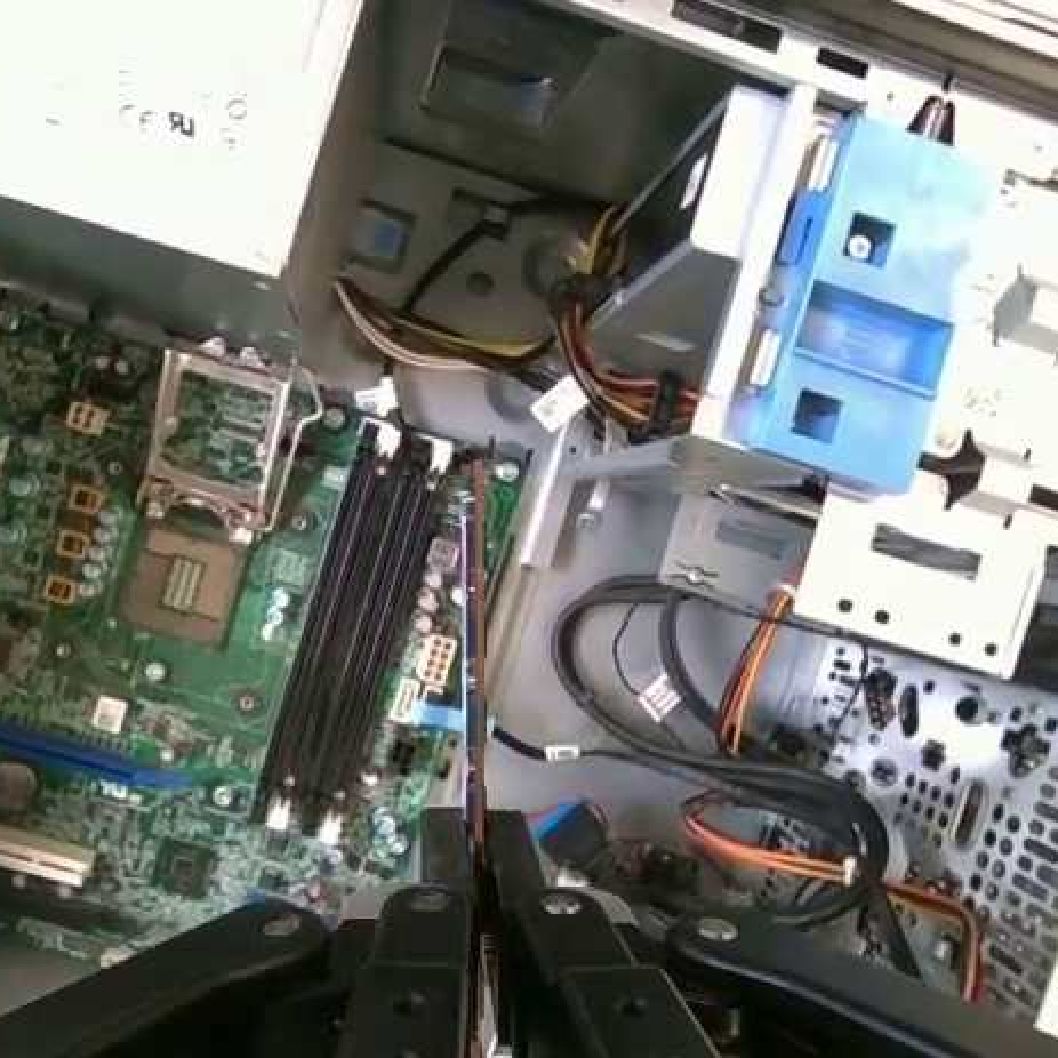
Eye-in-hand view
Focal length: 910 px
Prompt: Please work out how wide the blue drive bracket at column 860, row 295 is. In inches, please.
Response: 1.7 inches

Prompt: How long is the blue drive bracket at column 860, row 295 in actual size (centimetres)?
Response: 8.2 centimetres

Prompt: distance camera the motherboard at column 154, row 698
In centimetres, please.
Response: 35.8 centimetres

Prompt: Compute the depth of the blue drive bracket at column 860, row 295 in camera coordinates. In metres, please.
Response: 0.212 metres

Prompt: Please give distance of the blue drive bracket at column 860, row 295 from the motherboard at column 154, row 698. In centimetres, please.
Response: 28.1 centimetres

